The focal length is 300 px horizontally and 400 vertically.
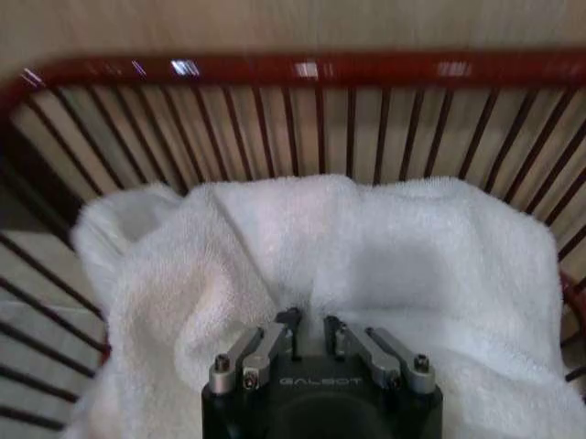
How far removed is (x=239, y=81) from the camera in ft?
0.580

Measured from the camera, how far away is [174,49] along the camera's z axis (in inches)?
6.88

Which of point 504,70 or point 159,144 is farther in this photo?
point 159,144

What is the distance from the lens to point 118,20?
0.554 ft

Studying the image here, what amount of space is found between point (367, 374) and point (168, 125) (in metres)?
0.164

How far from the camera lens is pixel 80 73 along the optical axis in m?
0.181

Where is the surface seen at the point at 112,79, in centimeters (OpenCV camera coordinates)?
(-11.3, -6.8, 18.0)

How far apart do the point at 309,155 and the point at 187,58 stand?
0.087 m

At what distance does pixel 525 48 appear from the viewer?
15.2 cm

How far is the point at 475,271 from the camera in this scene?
16.6 cm

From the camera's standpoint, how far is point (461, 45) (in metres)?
0.155

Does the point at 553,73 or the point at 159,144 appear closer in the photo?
the point at 553,73

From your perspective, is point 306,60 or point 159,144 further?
point 159,144

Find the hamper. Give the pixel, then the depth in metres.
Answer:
(274,71), 0.172 metres

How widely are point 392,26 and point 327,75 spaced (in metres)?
0.040

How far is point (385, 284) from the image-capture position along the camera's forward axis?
0.177 metres

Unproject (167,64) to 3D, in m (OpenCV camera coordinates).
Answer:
(-0.076, -0.072, 0.174)

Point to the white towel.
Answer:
(365, 266)
